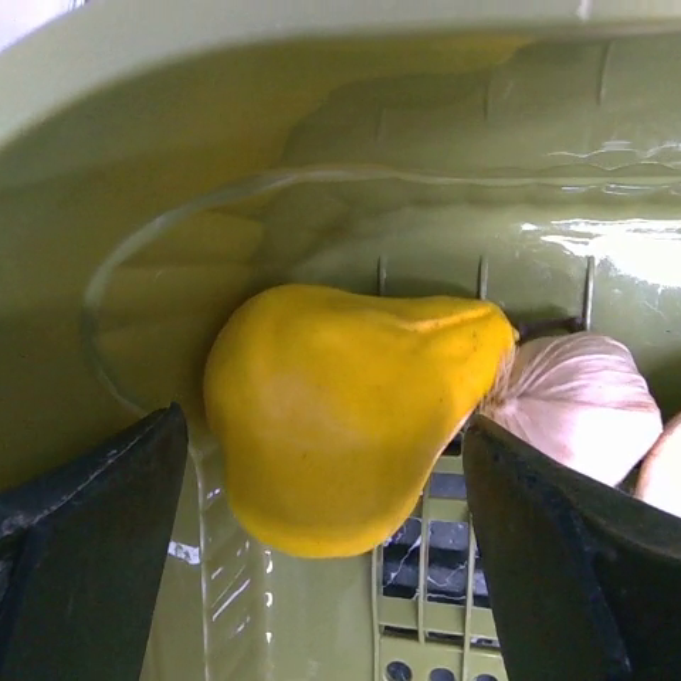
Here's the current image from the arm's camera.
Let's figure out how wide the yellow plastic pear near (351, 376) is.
6.2 centimetres
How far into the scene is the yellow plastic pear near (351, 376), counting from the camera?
14.2 centimetres
